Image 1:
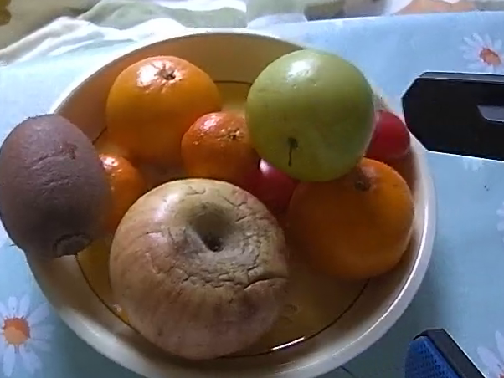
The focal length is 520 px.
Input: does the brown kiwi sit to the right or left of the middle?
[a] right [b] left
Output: b
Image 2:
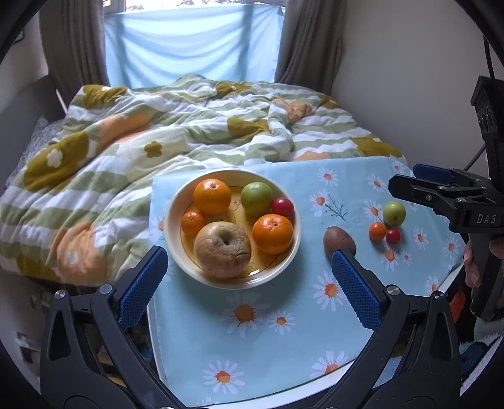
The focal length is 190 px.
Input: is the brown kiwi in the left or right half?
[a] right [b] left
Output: a
